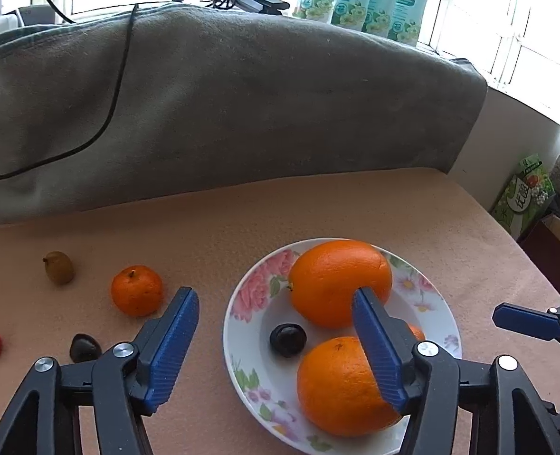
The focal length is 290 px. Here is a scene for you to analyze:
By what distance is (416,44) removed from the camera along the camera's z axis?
0.43 metres

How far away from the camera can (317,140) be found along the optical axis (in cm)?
30.9

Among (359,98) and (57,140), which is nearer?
(57,140)

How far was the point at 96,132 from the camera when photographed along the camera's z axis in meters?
0.20

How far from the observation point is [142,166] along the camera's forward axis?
9.11 inches

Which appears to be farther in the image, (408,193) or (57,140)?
(408,193)

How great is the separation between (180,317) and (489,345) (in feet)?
0.91

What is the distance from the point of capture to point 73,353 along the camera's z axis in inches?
6.04

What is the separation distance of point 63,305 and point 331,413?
21.6 centimetres

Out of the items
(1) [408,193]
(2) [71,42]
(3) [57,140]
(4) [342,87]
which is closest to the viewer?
(2) [71,42]

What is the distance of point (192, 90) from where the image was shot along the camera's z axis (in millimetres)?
212

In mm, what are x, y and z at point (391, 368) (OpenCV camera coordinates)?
(33, 42, 74)

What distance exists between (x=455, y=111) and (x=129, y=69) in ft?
1.38

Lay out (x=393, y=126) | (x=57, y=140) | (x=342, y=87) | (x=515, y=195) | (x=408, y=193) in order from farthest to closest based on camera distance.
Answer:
(x=515, y=195)
(x=408, y=193)
(x=393, y=126)
(x=342, y=87)
(x=57, y=140)

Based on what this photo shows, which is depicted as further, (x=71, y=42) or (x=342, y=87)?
(x=342, y=87)

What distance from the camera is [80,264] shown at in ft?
0.72

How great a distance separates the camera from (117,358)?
0.07 metres

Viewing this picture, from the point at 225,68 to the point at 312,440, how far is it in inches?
10.66

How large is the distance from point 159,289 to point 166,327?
126 millimetres

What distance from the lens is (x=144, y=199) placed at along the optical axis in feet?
0.88

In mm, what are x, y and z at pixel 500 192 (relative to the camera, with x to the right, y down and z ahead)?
(609, -91, 635)

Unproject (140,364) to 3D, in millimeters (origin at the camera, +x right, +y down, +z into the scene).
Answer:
(-39, 39, 69)

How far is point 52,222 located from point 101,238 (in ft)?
0.23
